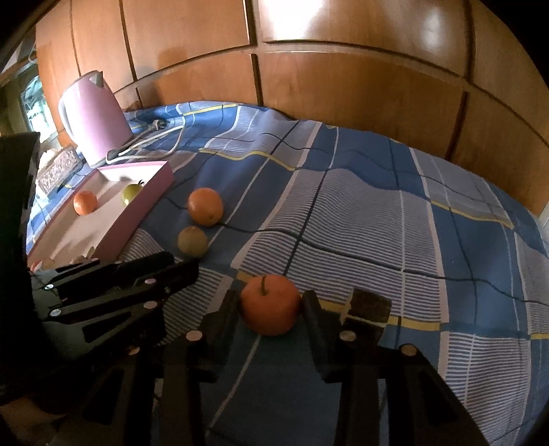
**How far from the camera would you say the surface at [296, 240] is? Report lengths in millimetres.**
Approximately 174 millimetres.

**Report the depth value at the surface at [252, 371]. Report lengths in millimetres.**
Approximately 114 millimetres.

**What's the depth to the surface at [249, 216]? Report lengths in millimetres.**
Approximately 201 millimetres.

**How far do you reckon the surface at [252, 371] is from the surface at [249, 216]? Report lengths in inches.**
Approximately 5.4 inches.

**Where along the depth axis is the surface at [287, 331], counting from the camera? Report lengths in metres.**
Approximately 0.120 metres.

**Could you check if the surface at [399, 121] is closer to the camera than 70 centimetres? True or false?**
True.

